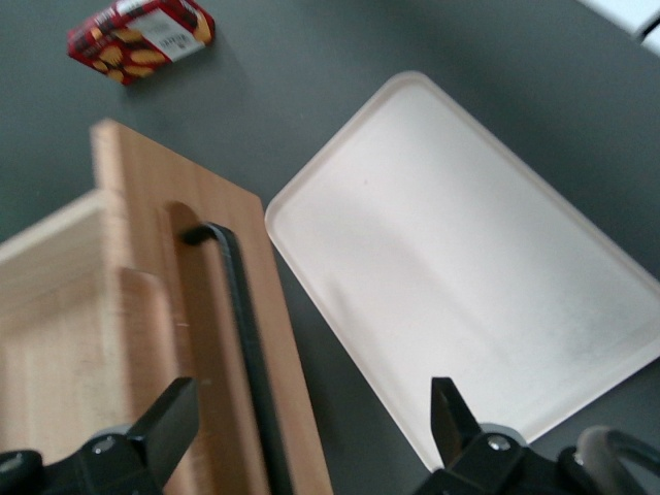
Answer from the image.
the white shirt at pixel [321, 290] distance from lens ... No white shirt visible.
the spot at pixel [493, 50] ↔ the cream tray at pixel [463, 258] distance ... 23.4 centimetres.
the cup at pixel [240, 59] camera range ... Not visible.
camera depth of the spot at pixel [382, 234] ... 45.5 centimetres.
